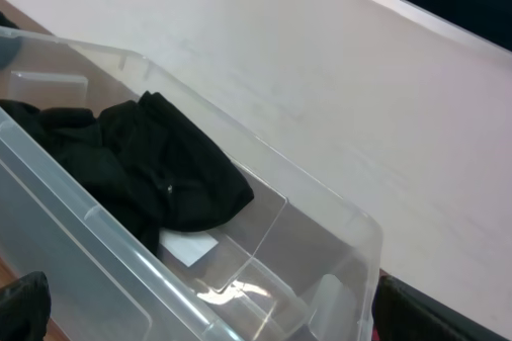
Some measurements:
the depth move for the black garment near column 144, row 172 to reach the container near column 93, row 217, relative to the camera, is closer
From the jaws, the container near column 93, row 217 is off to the left as seen in the photo.
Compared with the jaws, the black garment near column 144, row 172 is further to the left in the image.
